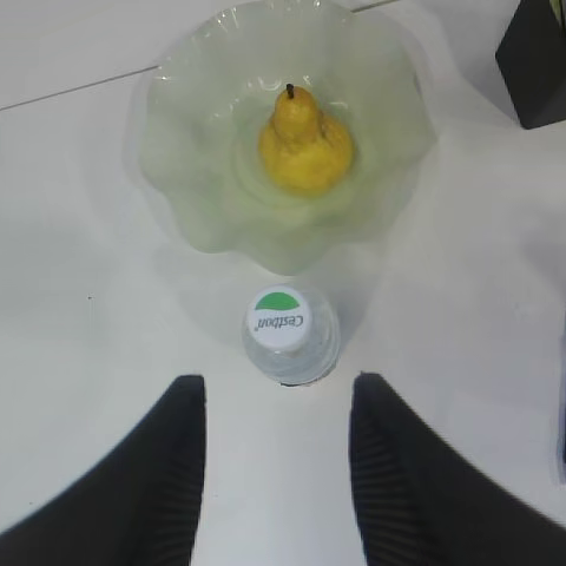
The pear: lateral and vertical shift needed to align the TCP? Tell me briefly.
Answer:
It needs 2.3 cm right and 0.4 cm up.
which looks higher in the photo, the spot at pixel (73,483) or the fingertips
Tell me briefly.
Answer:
The fingertips are higher in the photo.
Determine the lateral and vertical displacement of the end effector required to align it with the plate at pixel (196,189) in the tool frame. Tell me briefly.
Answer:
Move 5.9 cm left and 3.6 cm down.
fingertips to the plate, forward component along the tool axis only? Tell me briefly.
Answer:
34.6 cm in the pointing direction.
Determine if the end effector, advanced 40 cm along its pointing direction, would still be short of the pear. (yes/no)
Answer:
No
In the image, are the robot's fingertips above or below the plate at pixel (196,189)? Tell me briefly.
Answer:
In the image, the robot's fingertips are below the plate at pixel (196,189).
